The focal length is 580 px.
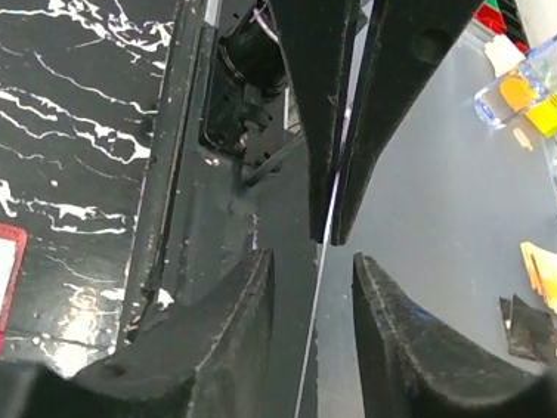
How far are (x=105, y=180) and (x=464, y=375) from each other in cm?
33.7

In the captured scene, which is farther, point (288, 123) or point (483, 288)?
point (483, 288)

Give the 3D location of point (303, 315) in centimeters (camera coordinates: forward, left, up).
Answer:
(41.4, -1.8, -7.5)

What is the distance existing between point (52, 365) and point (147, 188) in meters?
0.13

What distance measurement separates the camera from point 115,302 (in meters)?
0.34

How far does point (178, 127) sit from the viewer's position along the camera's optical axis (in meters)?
0.43

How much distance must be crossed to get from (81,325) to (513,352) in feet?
1.28

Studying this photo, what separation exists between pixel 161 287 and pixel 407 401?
0.32 meters

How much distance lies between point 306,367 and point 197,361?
13.00 inches

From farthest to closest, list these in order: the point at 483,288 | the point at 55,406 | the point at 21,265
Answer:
the point at 483,288 → the point at 21,265 → the point at 55,406

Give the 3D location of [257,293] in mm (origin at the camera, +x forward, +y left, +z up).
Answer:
(112, 4, -16)

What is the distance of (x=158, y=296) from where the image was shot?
0.36 meters

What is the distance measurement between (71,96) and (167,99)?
71mm

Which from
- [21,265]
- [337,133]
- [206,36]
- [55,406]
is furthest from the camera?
[206,36]

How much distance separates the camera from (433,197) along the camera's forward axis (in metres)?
0.57

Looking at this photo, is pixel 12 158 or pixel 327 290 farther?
pixel 327 290

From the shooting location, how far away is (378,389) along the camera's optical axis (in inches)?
3.47

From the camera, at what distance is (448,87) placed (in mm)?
695

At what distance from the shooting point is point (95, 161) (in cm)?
37.9

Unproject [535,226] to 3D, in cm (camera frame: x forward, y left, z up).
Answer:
(66.1, -30.2, -2.1)

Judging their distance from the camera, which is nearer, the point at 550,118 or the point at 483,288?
the point at 483,288

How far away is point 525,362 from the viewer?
1.747 feet

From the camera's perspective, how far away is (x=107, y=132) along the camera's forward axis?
395 mm
